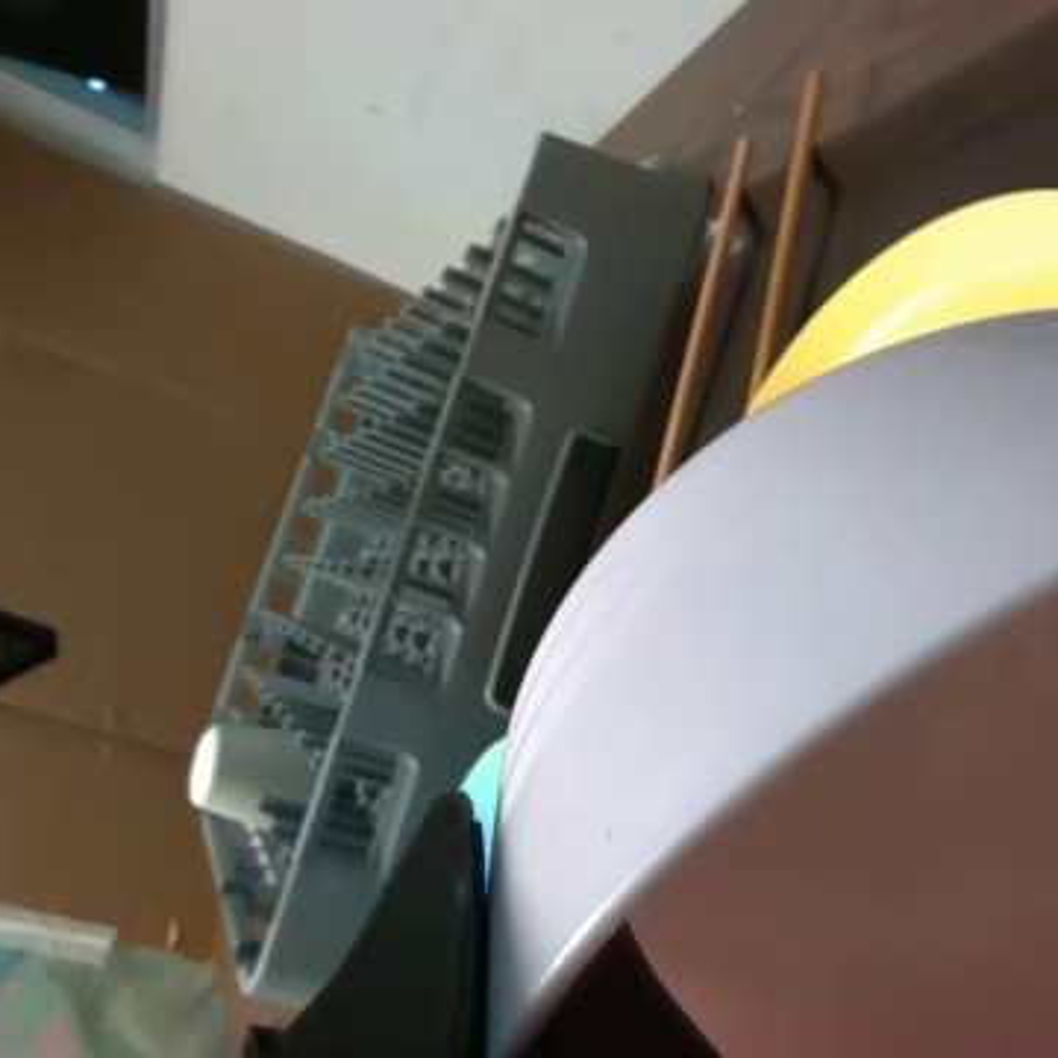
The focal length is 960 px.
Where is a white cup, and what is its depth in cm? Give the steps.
Pixel: (248, 759)
Edges: (243, 822), (261, 729)
Apparent span = √((261 - 243)² + (822 - 729)²) = 95 px
Real span ≈ 6.2 cm
Depth = focal length × real span / apparent span = 960 × 6.2 / 95 = 62.7 cm
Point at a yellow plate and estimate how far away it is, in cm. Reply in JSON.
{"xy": [1038, 251], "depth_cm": 27.0}
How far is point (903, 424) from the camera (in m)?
0.077
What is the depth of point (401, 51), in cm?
72.8
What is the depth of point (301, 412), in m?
1.129
